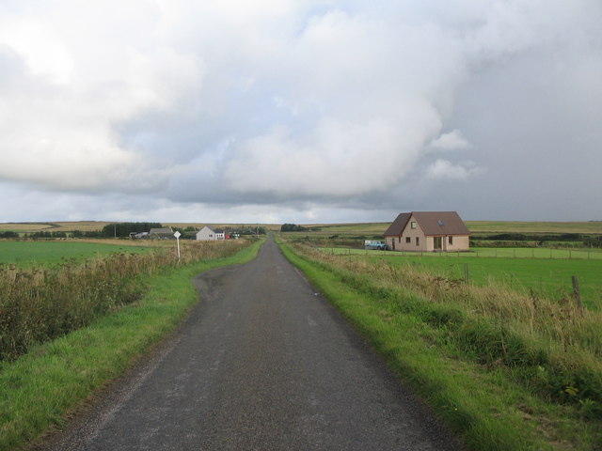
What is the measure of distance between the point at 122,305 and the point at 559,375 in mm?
10534

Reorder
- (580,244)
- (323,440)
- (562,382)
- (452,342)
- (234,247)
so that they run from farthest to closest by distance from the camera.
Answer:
1. (580,244)
2. (234,247)
3. (452,342)
4. (562,382)
5. (323,440)

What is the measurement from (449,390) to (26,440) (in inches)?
186

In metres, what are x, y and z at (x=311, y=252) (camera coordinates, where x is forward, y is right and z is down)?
(40.75, 1.09, 2.70)

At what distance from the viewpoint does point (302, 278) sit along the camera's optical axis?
21.1 meters

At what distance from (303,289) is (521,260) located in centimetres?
2995

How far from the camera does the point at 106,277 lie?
1394 cm

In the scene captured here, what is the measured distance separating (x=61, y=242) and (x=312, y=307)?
70929 mm

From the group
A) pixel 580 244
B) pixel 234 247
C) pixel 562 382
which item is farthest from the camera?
pixel 580 244

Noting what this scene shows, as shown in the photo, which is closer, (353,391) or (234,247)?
(353,391)

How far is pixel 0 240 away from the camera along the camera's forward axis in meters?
78.6

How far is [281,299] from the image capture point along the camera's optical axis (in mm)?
13859

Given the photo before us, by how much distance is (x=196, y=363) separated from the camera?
6.74m

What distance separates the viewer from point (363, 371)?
621 cm

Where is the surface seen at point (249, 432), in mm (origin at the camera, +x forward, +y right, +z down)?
(4191, -531, 2150)

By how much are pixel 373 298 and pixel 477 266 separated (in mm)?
22184

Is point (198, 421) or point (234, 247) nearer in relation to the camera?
point (198, 421)

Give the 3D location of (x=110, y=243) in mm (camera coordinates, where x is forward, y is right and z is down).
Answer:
(71375, -33627, 3238)

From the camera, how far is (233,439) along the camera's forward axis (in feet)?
13.3

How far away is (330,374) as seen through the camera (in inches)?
239

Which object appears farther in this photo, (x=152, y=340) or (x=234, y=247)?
(x=234, y=247)

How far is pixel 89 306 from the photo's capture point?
33.8ft

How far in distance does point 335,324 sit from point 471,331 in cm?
328
